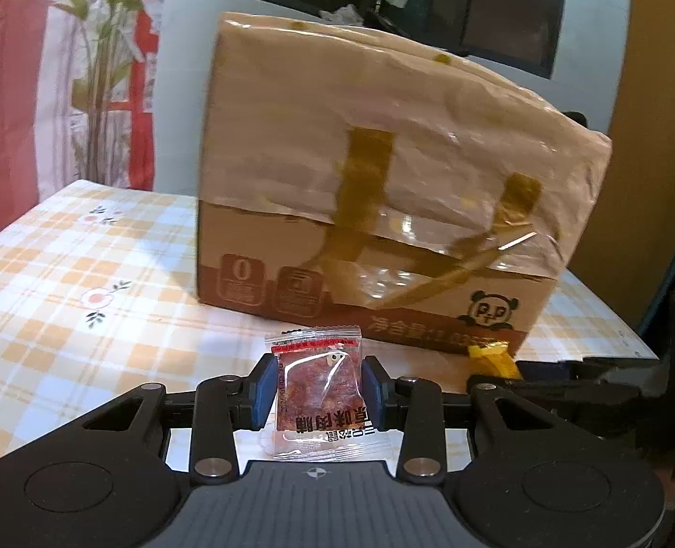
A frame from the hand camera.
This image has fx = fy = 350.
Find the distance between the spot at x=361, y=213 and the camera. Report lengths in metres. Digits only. 0.233
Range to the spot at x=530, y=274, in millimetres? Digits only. 248
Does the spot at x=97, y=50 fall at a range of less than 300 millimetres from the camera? no
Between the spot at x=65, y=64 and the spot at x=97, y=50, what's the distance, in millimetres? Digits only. 91
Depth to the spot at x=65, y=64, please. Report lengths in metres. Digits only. 0.357
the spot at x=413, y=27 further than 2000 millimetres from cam no
